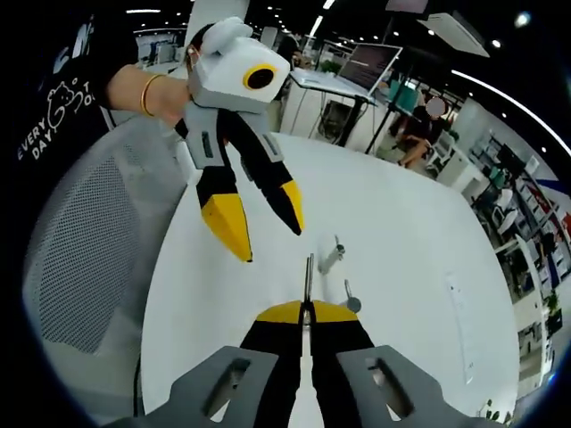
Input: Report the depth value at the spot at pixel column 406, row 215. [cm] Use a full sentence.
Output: The spot at pixel column 406, row 215 lies at roughly 42.9 centimetres from the camera.
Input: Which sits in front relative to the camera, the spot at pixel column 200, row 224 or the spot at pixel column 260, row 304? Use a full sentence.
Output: Between the spot at pixel column 260, row 304 and the spot at pixel column 200, row 224, the nearer to the camera turns out to be the spot at pixel column 260, row 304.
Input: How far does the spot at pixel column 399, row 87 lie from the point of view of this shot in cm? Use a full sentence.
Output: From the lens, the spot at pixel column 399, row 87 is about 122.0 centimetres away.
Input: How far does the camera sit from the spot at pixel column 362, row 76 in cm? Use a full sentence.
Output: The distance from the camera to the spot at pixel column 362, row 76 is 52.9 centimetres.
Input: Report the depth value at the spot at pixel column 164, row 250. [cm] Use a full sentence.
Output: The camera depth at the spot at pixel column 164, row 250 is 22.2 centimetres.
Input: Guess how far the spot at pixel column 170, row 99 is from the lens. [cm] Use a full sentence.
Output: The spot at pixel column 170, row 99 sits 12.9 centimetres from the camera.
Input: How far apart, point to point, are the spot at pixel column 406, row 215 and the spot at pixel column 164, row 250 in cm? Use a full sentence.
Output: The spot at pixel column 164, row 250 lies at a distance from the spot at pixel column 406, row 215 of about 51.8 centimetres.
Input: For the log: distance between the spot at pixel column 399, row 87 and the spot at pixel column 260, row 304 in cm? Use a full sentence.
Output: As the crow flies, the spot at pixel column 399, row 87 to the spot at pixel column 260, row 304 is 188.6 centimetres.
